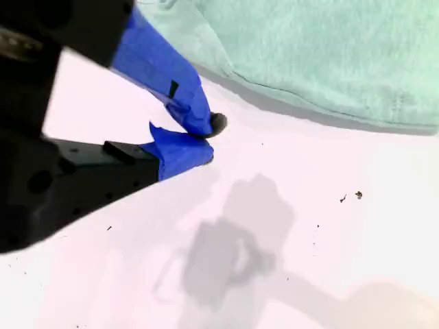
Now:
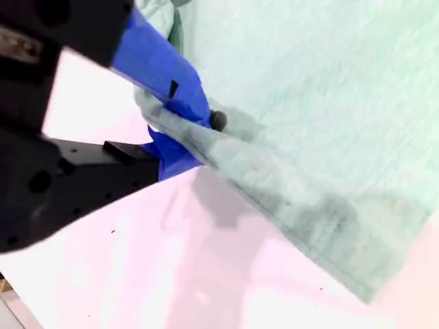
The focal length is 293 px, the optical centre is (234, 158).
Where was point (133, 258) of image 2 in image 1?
[129, 249]
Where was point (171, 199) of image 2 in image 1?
[168, 186]
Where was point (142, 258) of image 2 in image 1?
[138, 247]
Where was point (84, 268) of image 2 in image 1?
[74, 273]
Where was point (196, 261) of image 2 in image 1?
[194, 238]
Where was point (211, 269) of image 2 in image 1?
[209, 241]
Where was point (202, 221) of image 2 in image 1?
[198, 200]
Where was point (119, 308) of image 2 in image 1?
[112, 305]
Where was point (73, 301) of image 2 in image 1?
[59, 312]
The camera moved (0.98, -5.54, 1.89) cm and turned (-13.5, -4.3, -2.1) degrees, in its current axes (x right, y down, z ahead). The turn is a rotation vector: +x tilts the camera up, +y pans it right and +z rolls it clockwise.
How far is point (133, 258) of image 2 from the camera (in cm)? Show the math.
Match in image 1: (129, 249)
Lens distortion: too large to triangulate
Depth by eye ≈ 19.5 cm
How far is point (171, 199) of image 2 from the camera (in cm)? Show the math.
Match in image 1: (168, 186)
Lens distortion: small
Corrected for the turn = (168, 186) rotated by (13.5, 4.3, 2.1) degrees = (191, 115)
Parallax in y = 115 - 199 = -84 px
Pixels from centre = 115 - 158 = -43 px
Depth = (focal length * move down - pixels from centre * move ahead) / parallax = (293 * (-5.54) - (-43) * 1.89) / (-84) = (-1623.22 - (-81.27)) / (-84) = -1541.95 / (-84) = 18.4 cm
